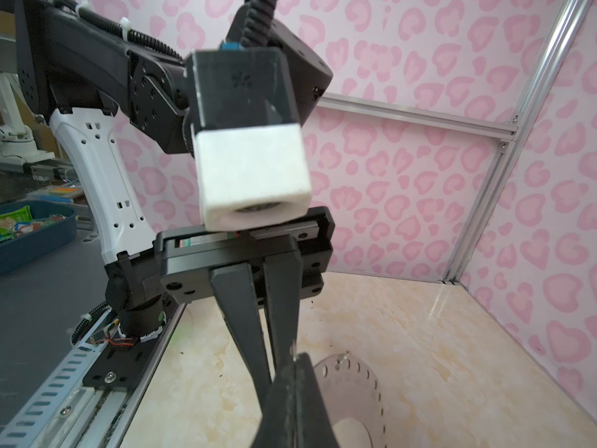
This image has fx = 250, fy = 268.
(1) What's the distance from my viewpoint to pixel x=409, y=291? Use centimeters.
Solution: 66.0 centimeters.
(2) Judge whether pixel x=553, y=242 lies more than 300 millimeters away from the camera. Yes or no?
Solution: yes
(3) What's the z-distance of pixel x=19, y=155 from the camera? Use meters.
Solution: That's 0.944 meters.
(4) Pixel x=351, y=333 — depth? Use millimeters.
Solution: About 498 millimeters.
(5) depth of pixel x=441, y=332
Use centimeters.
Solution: Around 54.3 centimeters.
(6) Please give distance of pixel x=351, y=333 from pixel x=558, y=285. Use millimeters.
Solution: They're about 433 millimeters apart.
